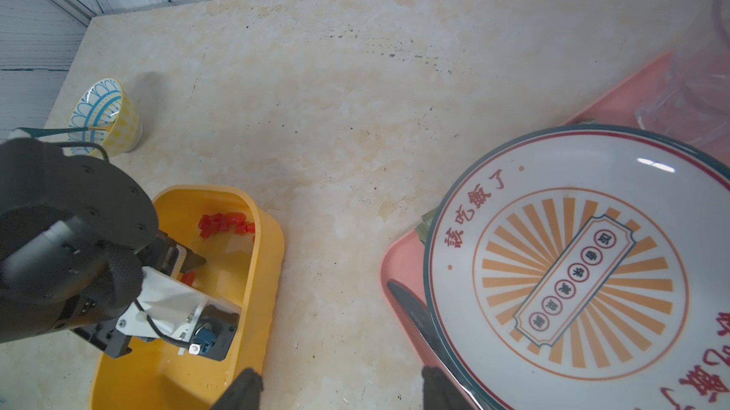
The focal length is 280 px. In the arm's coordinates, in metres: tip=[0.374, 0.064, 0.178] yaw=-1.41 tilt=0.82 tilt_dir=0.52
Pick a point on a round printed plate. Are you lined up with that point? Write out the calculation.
Round printed plate: pixel (586, 263)
Spot straight below the gripper: (410, 331)
Gap right in the picture ≈ 0.129 m
Gap up in the picture ≈ 0.049 m
Picture right, in the arm's axes = (cos(yaw), sin(yaw)) = (cos(-1.41), sin(-1.41)) = (0.160, -0.987)
Picture up, in the arm's axes = (-sin(yaw), cos(yaw)) = (0.987, 0.160)
Move = gap right · picture right + gap up · picture up = 0.129 · (0.160, -0.987) + 0.049 · (0.987, 0.160) = (0.069, -0.119) m
New position = tip + move = (0.374, 0.064) + (0.069, -0.119) = (0.443, -0.055) m
Distance to move = √(0.069² + (-0.119)²) = 0.138 m
Lined up (within 0.02 m)? 0.138 ≥ 0.02, so no
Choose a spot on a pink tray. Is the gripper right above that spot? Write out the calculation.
Pink tray: pixel (613, 107)
Spot straight below the gripper: (410, 331)
Gap right in the picture ≈ 0.174 m
Gap up in the picture ≈ 0.167 m
Picture right, in the arm's axes = (cos(yaw), sin(yaw)) = (cos(-1.41), sin(-1.41)) = (0.160, -0.987)
Picture up, in the arm's axes = (-sin(yaw), cos(yaw)) = (0.987, 0.160)
Move = gap right · picture right + gap up · picture up = 0.174 · (0.160, -0.987) + 0.167 · (0.987, 0.160) = (0.193, -0.145) m
New position = tip + move = (0.374, 0.064) + (0.193, -0.145) = (0.567, -0.081) m
Distance to move = √(0.193² + (-0.145)²) = 0.241 m
Lined up (within 0.02 m)? 0.241 ≥ 0.02, so no
